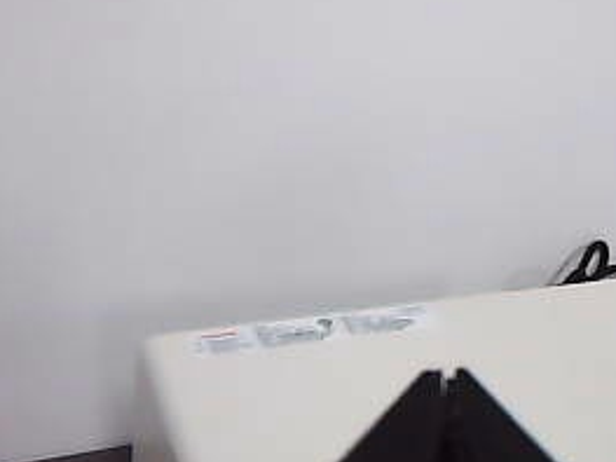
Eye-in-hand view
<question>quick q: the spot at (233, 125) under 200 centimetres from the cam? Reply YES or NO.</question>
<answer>YES</answer>
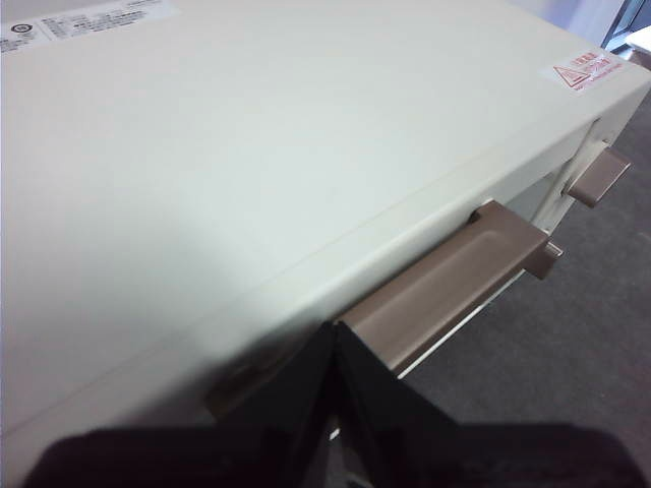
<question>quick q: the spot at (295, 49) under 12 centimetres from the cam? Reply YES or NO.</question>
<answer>NO</answer>
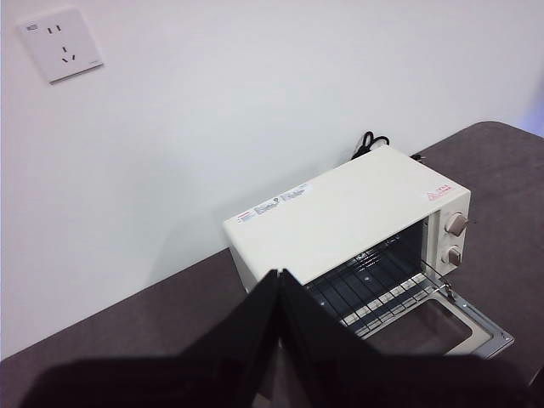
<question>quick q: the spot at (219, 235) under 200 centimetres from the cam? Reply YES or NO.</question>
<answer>YES</answer>
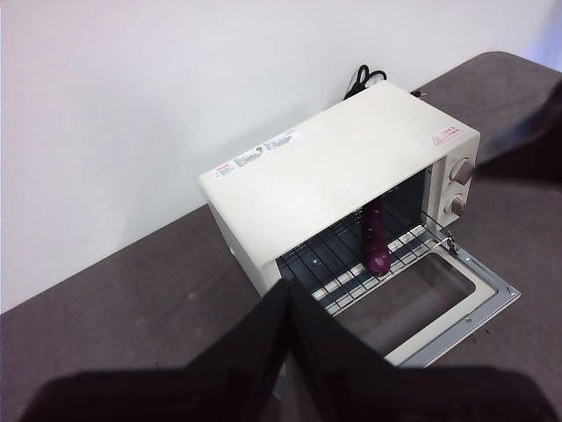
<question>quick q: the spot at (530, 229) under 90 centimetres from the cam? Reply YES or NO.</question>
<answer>YES</answer>
